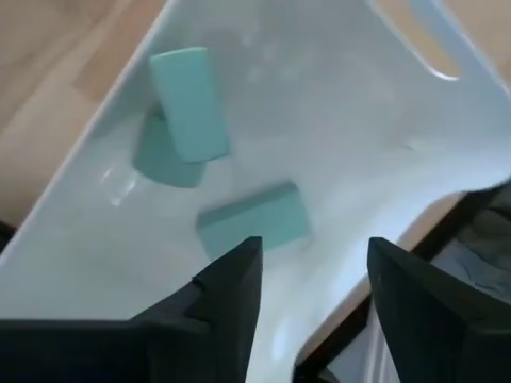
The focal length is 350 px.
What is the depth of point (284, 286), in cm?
22.1
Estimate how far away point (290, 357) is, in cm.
21.5
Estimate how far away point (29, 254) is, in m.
0.182
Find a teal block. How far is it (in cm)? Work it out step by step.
Location: (267, 216)
Edge pixels: (203, 243), (303, 206)
Span in the image = √((303 − 203)² + (243 − 206)²) = 107 px
Physical span ≈ 6.3 cm
Distance = focal length × physical span ÷ span in the image = 350 × 6.3 ÷ 107 = 20.6 cm
